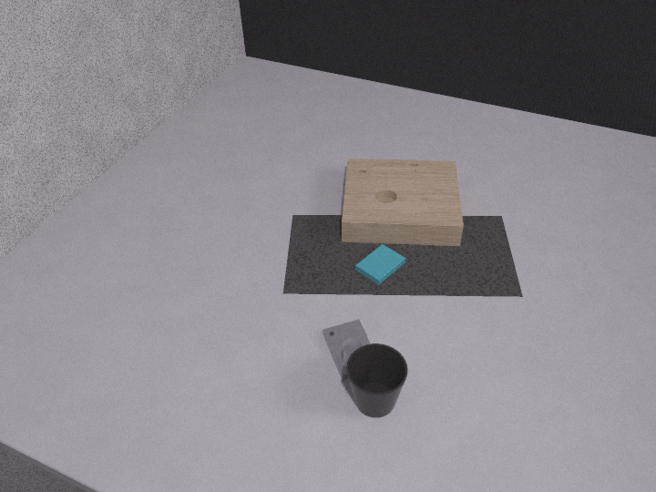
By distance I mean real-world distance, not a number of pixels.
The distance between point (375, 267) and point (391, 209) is 12 centimeters.
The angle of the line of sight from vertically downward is 46°.
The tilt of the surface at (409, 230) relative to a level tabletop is 90°.
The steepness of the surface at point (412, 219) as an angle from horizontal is 0°.
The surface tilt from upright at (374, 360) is 10°.
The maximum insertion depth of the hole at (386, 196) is 2 centimeters.
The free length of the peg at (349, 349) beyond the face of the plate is 4 centimeters.
